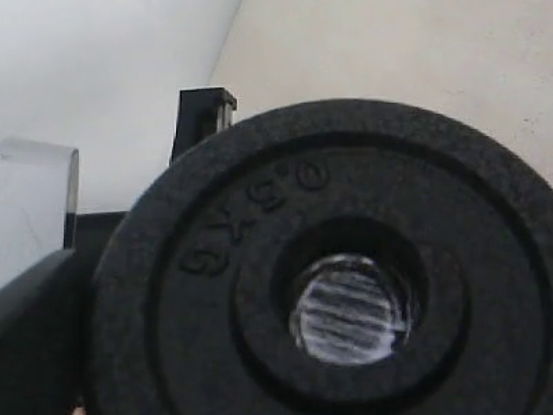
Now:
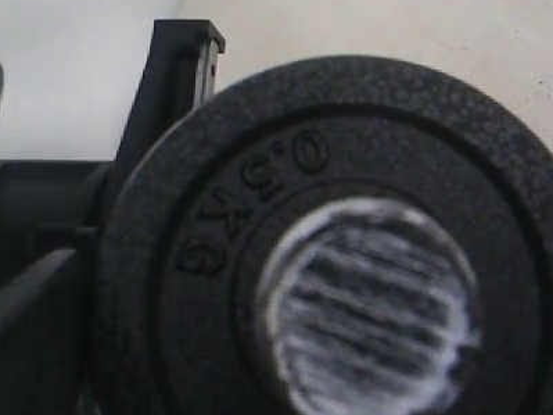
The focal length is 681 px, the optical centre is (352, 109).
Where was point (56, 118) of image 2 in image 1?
[106, 177]
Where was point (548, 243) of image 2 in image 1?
moved
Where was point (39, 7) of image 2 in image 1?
[87, 77]
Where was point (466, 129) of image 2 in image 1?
moved
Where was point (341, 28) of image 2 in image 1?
[356, 79]
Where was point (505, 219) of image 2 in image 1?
moved
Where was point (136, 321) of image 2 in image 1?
moved
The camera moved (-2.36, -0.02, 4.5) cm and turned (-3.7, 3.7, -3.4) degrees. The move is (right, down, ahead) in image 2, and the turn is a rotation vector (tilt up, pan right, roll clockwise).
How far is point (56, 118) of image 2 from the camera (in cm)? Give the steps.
Match in image 1: (106, 177)
Lens distortion: small
Corrected for the turn = (106, 177) rotated by (3.7, -3.7, 3.4) degrees = (54, 118)
Parallax in x = 54 - 56 = -2 px, too small to triangulate
Depth ~ 76.1 cm
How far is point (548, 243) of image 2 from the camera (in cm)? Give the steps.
Match in image 1: it moved, so can't triangulate
Depth ~ 11.4 cm
